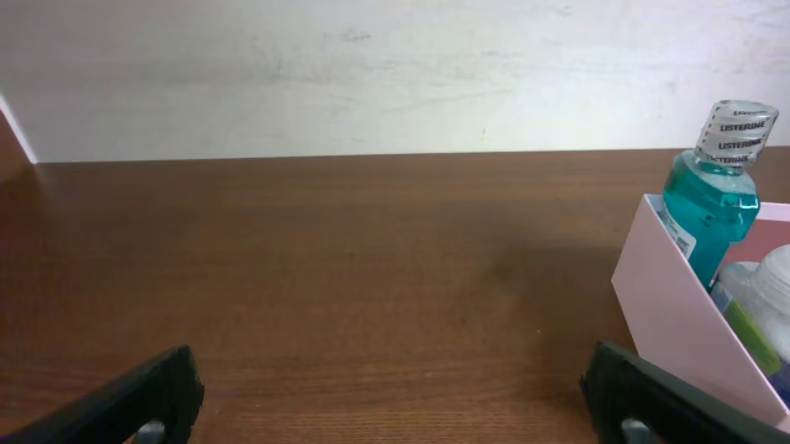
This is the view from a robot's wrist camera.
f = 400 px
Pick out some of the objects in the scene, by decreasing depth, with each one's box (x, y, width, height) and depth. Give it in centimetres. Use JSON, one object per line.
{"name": "pink box", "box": [612, 195, 178, 238], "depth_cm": 26.0}
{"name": "teal mouthwash bottle", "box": [662, 100, 116, 192], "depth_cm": 25.0}
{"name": "clear plastic bottle", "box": [711, 245, 79, 162], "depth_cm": 20.4}

